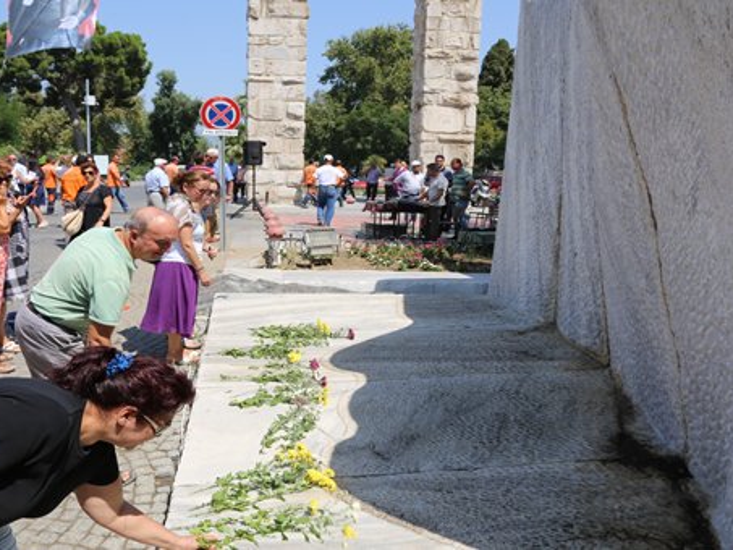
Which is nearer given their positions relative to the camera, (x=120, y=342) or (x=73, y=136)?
(x=120, y=342)

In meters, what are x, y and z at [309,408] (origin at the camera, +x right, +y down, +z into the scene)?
(-0.34, 0.81, 4.37)

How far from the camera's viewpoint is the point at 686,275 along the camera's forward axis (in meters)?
3.54

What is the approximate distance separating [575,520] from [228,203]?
20141mm

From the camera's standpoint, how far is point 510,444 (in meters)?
3.92

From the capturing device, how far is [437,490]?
3.45m

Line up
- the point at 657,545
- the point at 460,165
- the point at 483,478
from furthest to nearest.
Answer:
the point at 460,165 > the point at 483,478 > the point at 657,545

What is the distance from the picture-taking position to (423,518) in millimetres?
3197

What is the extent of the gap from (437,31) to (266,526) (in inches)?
629

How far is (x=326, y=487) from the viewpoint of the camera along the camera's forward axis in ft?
11.2

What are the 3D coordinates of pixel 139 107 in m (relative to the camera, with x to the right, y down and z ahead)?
(-17.10, -12.64, 53.92)

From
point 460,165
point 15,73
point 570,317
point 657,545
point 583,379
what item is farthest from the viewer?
point 15,73

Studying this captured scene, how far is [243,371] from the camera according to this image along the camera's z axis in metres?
5.02

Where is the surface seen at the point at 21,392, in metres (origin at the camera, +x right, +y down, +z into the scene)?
(-0.89, 0.30, 1.82)

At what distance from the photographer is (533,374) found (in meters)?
4.75

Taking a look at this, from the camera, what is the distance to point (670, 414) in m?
3.85

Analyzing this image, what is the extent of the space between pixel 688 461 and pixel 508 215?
4.07 m

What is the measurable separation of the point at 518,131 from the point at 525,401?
3.52m

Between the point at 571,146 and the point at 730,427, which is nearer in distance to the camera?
the point at 730,427

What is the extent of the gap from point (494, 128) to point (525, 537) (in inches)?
1550

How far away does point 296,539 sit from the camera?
9.86 ft

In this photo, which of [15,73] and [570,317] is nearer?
[570,317]

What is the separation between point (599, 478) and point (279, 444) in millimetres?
1622
